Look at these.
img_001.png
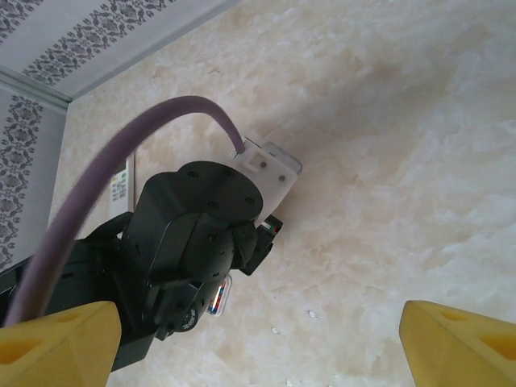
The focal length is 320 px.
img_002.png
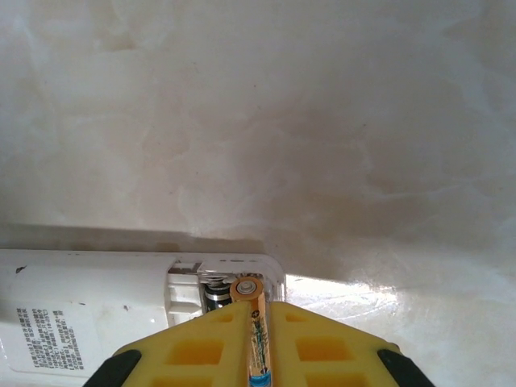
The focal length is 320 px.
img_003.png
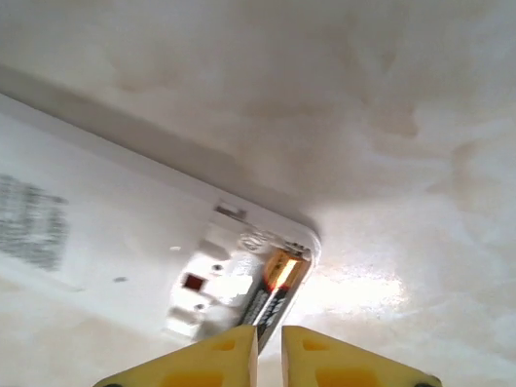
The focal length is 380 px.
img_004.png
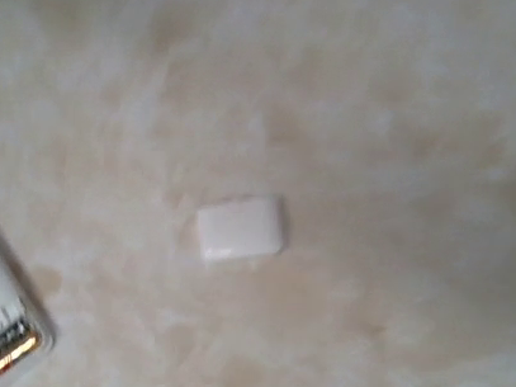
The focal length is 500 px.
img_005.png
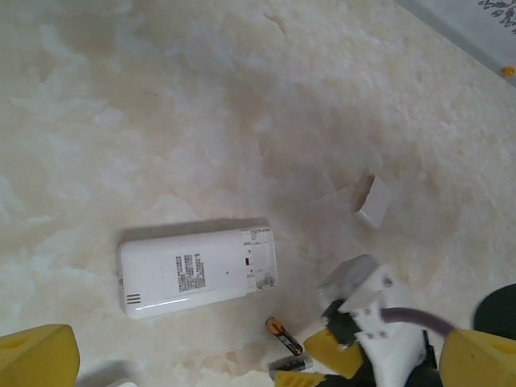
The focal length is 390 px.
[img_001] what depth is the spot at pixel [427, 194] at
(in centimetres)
The z-distance from the camera to the spot at pixel [427, 194] is 30.5 centimetres.
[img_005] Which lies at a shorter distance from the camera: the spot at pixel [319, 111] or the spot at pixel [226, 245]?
In the depth comparison of the spot at pixel [319, 111] and the spot at pixel [226, 245], the closer one is the spot at pixel [226, 245].
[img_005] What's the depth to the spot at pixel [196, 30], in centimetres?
The distance between the camera and the spot at pixel [196, 30] comes out to 32.6 centimetres.
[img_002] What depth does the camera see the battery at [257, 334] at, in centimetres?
The battery at [257, 334] is at a depth of 9.4 centimetres.
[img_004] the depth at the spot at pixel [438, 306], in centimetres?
The scene depth at the spot at pixel [438, 306] is 29.4 centimetres.
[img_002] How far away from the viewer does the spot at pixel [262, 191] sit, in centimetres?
The spot at pixel [262, 191] sits 10.1 centimetres from the camera.
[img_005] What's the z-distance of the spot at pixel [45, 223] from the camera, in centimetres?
From the lens, the spot at pixel [45, 223] is about 24.6 centimetres away.
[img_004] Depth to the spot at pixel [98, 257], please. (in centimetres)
The depth of the spot at pixel [98, 257] is 32.3 centimetres.
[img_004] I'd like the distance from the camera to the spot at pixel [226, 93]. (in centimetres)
The estimated depth of the spot at pixel [226, 93] from the camera is 36.8 centimetres.
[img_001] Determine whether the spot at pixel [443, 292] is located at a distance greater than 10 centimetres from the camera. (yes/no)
yes
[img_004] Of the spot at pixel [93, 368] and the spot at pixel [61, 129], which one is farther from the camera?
For the spot at pixel [61, 129] versus the spot at pixel [93, 368], the deeper object is the spot at pixel [61, 129].
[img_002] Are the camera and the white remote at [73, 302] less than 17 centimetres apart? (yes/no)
yes
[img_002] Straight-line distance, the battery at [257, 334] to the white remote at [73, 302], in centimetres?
A string stretched from the battery at [257, 334] to the white remote at [73, 302] would measure 6.3 centimetres.
